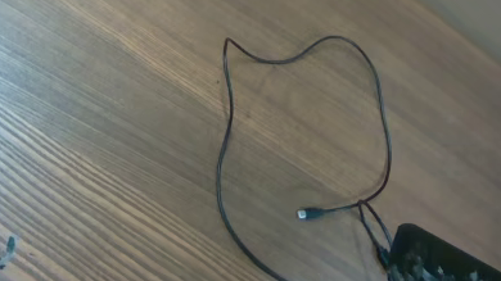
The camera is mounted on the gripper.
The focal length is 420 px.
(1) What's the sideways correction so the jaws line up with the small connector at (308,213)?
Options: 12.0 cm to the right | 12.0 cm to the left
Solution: 12.0 cm to the right
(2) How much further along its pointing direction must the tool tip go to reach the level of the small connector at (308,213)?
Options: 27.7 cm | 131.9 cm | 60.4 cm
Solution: 27.7 cm
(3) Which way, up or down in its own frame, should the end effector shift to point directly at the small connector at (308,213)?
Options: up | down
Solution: down
